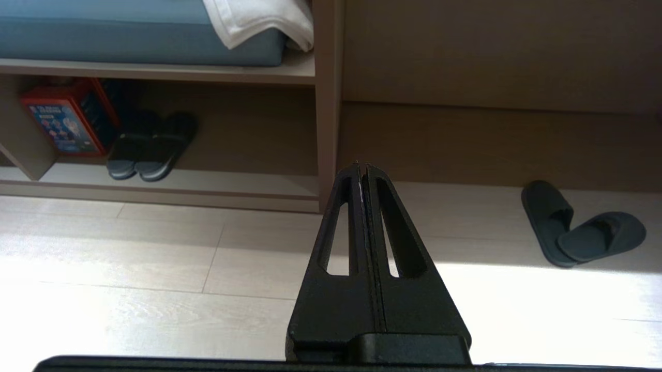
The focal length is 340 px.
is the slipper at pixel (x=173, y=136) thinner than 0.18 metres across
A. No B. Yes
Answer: B
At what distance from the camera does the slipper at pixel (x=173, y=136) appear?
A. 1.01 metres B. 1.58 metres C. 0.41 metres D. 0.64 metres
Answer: A
